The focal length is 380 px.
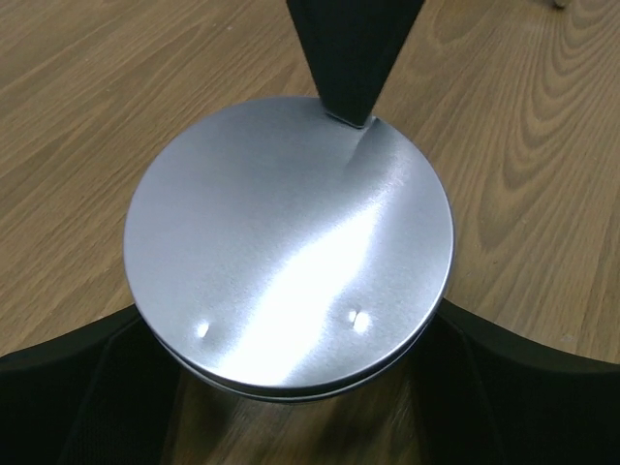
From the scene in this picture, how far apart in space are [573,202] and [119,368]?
19.0cm

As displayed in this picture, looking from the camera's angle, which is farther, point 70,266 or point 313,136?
point 70,266

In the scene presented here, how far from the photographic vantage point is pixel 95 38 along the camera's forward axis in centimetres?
23.6

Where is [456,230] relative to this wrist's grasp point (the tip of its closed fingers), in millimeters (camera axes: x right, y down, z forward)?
(69, -22, 16)

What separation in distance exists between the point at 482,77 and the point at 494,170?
67 mm

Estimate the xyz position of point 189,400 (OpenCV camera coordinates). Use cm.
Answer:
(-4.4, 5.9, 13.5)

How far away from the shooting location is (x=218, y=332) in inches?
3.17

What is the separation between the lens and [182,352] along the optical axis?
0.079 m

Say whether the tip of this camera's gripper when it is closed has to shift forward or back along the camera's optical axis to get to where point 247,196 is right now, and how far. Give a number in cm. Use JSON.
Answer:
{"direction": "back", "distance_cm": 5.3}

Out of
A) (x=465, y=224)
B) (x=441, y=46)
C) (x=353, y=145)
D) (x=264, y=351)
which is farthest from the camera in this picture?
(x=441, y=46)

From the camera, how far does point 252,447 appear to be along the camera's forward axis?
12.8cm

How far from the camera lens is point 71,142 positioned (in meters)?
0.195

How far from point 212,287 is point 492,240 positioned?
12.7cm

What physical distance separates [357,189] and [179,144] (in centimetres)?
5.0

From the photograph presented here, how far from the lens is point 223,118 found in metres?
0.108

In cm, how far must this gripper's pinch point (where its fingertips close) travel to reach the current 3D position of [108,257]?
8.4

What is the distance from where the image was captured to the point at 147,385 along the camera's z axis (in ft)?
0.345

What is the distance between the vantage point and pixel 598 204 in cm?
17.0

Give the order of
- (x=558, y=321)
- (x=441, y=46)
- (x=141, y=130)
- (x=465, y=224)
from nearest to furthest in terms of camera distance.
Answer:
(x=558, y=321), (x=465, y=224), (x=141, y=130), (x=441, y=46)

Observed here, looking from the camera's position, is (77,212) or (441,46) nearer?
(77,212)

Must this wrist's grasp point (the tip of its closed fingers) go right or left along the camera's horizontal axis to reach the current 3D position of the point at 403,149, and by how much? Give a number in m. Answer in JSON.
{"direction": "right", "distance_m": 0.031}

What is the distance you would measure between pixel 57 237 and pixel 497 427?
0.182 metres

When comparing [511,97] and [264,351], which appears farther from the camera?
[511,97]

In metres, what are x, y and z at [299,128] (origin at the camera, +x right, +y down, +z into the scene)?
(-0.004, -0.030, 0.106)

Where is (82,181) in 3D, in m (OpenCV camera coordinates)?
(-0.112, -0.027, 0.183)

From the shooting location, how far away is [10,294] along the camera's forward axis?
0.511 feet

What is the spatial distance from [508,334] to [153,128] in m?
0.187
